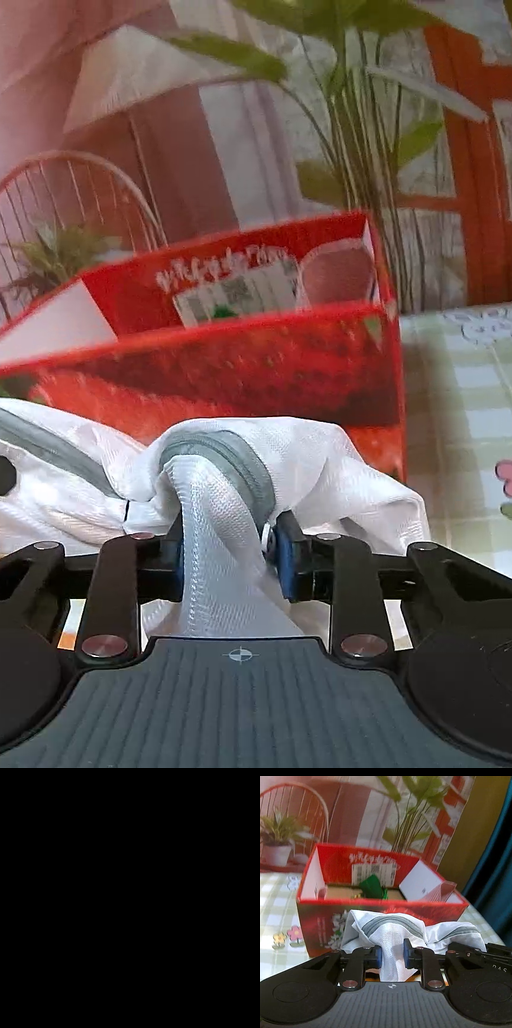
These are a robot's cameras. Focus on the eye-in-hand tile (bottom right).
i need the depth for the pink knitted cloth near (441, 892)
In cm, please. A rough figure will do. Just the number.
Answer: 28
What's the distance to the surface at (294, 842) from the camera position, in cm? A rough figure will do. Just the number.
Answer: 41
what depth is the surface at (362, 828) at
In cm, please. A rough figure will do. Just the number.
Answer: 45
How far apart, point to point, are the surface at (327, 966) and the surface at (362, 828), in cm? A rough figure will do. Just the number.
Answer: 48
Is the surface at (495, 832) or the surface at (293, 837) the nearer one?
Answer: surface at (293, 837)
